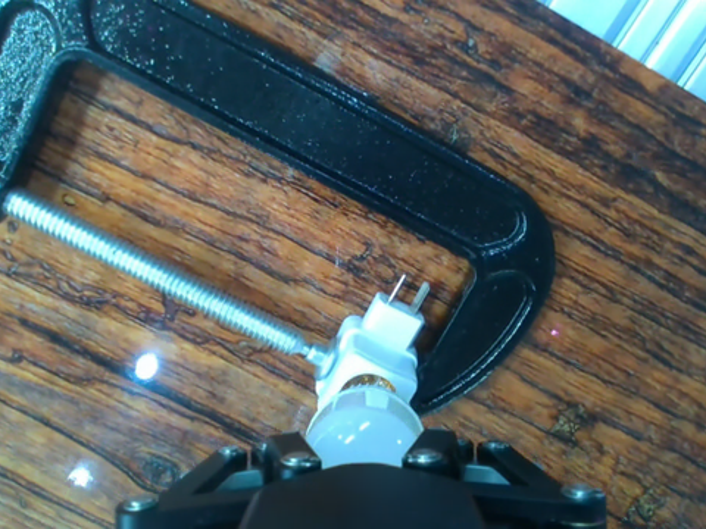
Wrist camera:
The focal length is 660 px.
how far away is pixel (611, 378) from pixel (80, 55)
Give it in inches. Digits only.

12.5

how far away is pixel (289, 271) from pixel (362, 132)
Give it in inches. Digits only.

3.3

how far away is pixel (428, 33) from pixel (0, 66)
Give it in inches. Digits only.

7.8

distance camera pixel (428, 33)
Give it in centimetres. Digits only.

31.7

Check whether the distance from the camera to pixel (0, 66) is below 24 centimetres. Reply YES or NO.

NO

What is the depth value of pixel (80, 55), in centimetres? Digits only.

30.1

